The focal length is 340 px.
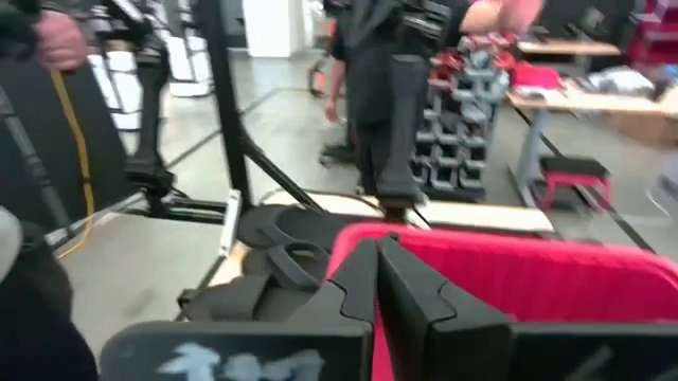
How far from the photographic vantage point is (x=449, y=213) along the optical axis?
0.892m

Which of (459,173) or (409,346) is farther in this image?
(459,173)

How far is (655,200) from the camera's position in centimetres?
272.4

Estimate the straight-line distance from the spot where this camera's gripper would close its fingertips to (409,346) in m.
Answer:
0.041

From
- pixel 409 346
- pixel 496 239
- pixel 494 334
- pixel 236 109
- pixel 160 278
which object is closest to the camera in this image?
pixel 494 334

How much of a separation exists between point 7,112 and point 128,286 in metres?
1.271

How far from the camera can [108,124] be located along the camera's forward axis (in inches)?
101.45

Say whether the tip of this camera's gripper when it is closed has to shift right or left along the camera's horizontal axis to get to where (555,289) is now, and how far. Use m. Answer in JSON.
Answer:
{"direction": "right", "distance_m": 0.287}

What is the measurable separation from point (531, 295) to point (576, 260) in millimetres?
77

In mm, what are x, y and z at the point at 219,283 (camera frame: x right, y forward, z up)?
(-247, 703, -184)

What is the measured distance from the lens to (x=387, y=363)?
1.730 feet

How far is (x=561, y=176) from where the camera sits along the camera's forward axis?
2450 millimetres

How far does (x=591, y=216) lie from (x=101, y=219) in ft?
12.070

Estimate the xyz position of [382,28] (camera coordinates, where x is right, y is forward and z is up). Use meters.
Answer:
(0.058, 0.459, 0.224)

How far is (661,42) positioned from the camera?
4.172m

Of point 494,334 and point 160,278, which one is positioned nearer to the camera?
point 494,334

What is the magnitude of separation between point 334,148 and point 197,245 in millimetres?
1593

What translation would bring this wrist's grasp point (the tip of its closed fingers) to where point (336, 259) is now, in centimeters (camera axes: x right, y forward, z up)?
(-1.5, 33.9, -6.8)

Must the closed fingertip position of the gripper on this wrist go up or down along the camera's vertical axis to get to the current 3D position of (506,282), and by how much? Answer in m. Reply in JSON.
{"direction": "down", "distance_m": 0.105}

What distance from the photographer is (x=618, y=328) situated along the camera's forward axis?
0.034 meters

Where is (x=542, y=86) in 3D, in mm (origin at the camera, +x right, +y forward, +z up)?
(1445, 2411, 766)

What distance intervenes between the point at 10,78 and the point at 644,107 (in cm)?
389.7

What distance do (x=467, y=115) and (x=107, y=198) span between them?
2819 millimetres

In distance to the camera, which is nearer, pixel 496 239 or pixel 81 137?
pixel 496 239

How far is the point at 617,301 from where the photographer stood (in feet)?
1.503

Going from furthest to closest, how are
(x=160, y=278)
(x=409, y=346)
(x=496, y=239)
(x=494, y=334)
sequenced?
1. (x=160, y=278)
2. (x=496, y=239)
3. (x=409, y=346)
4. (x=494, y=334)

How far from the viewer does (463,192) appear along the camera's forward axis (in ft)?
8.611
